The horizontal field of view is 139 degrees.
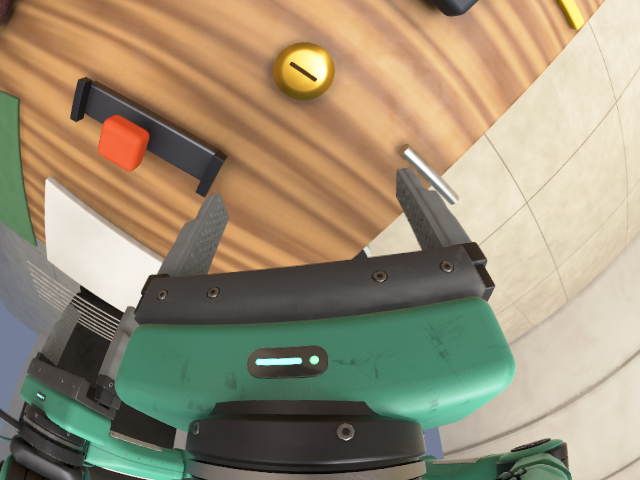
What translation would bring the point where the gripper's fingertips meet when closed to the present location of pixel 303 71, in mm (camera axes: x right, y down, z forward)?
(-7, -116, 34)

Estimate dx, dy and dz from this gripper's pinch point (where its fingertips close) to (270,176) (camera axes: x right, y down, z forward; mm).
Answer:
(-48, -42, 126)

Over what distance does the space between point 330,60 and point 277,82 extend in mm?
52

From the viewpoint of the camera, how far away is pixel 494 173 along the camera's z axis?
1083 mm

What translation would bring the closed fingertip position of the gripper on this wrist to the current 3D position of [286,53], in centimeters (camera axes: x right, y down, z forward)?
(-2.2, -13.2, 2.6)

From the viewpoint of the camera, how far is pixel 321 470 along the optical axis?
0.108 feet

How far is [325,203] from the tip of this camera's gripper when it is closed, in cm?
15.2

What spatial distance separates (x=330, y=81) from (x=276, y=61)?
0.052m

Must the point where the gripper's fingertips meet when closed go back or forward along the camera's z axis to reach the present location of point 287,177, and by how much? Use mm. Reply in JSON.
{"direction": "forward", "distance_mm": 128}

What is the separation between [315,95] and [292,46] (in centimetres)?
5.1

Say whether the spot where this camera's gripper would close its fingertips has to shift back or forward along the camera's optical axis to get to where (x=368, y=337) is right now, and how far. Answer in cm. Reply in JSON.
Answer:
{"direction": "back", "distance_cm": 10.4}

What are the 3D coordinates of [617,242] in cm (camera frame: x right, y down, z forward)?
(299.7, 2.5, 142.7)

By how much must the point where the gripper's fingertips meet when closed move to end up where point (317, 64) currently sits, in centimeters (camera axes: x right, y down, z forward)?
(0.5, -12.3, 3.2)

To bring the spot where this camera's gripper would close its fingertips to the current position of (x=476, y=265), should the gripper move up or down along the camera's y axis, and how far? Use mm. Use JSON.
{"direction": "down", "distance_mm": 39}

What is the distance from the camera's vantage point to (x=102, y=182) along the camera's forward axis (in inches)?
10.83

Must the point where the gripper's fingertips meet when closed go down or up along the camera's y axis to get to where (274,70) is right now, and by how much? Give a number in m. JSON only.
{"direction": "up", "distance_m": 0.122}

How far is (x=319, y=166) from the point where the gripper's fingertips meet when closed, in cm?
13.1

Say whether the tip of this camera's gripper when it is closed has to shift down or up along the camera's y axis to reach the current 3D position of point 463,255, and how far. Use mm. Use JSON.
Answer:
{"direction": "down", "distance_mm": 34}

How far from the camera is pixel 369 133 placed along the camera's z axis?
0.258 meters

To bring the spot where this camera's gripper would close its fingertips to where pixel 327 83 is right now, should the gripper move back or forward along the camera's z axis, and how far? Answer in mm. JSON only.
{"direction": "forward", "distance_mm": 46}
